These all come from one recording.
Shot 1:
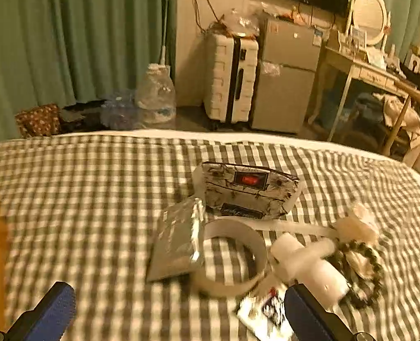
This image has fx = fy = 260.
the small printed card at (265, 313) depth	0.22 meters
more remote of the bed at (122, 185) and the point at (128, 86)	the point at (128, 86)
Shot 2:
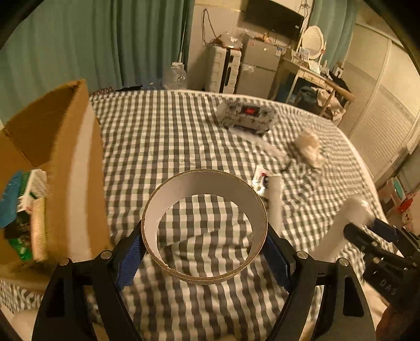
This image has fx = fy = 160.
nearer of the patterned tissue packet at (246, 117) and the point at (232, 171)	the point at (232, 171)
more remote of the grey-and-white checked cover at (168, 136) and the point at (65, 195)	the grey-and-white checked cover at (168, 136)
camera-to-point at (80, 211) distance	0.11 meters
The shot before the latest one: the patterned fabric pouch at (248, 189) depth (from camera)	0.30 meters
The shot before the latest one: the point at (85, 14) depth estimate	1.47 meters
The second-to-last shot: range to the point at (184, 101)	1.94 meters
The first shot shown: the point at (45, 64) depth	1.46 meters
